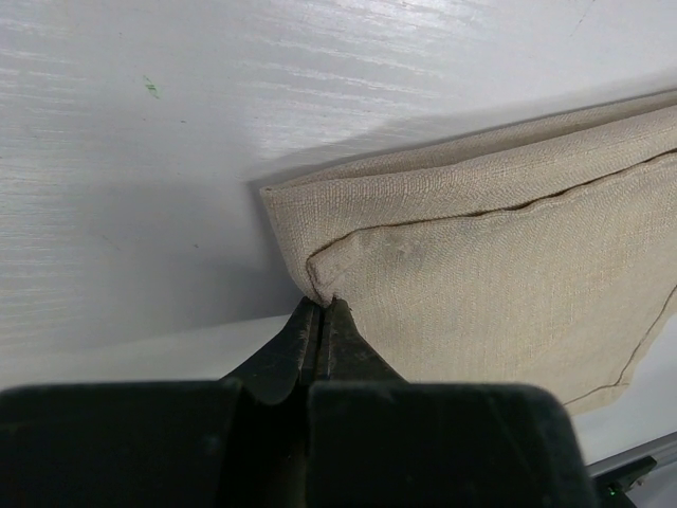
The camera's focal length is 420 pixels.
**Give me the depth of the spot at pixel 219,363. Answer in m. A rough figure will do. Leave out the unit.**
0.15

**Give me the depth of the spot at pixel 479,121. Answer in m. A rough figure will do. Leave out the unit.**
0.13

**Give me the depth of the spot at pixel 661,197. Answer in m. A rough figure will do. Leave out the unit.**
0.18

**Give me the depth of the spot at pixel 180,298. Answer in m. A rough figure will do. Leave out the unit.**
0.13

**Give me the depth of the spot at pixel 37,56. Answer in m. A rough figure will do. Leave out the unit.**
0.08

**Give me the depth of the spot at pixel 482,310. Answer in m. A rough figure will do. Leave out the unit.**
0.19

